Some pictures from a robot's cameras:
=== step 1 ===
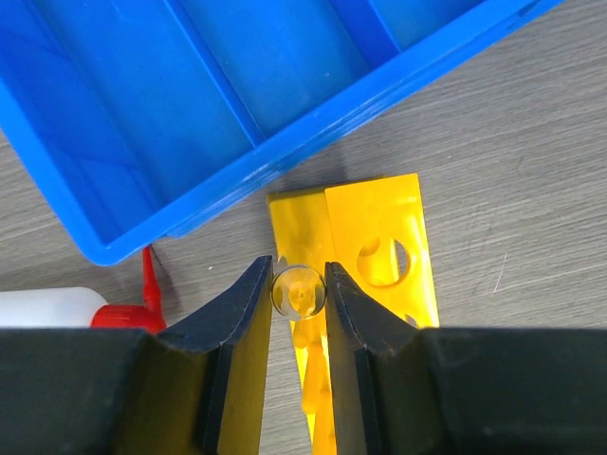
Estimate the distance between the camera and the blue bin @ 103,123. 9.1 inches
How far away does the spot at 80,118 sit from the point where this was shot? 8.2 inches
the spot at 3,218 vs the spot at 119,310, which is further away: the spot at 3,218
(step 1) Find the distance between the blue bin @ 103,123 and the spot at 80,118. 0.9 inches
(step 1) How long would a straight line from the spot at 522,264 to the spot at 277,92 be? 7.6 inches
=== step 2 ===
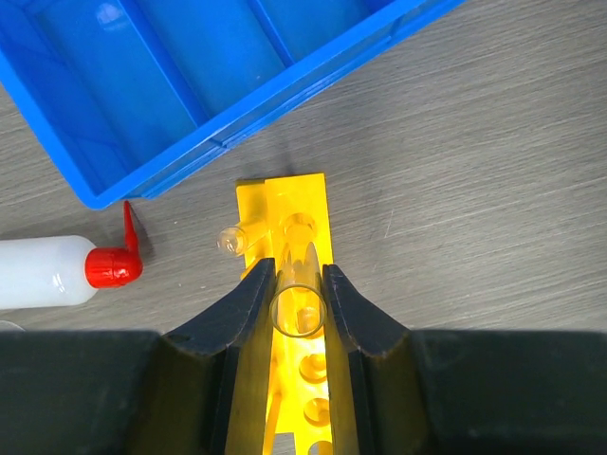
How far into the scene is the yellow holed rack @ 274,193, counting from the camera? 9.3 inches
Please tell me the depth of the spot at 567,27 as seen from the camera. 12.2 inches
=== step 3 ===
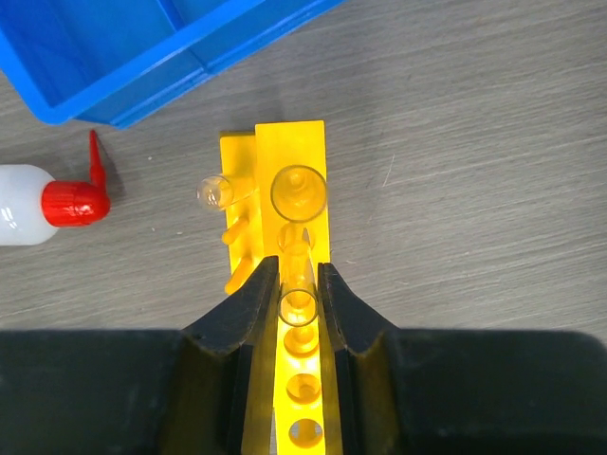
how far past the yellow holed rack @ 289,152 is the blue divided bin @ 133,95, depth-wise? 2.3 inches
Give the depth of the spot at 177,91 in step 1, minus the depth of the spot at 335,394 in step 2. 5.8 inches
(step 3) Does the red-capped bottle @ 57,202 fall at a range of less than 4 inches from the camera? nope
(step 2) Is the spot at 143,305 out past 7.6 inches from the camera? yep
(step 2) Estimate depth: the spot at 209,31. 12.3 inches
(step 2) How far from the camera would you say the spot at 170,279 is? 13.4 inches
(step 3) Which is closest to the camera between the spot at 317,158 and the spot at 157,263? the spot at 317,158
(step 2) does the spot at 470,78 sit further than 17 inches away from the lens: nope
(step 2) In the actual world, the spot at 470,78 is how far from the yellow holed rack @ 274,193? 8.2 inches
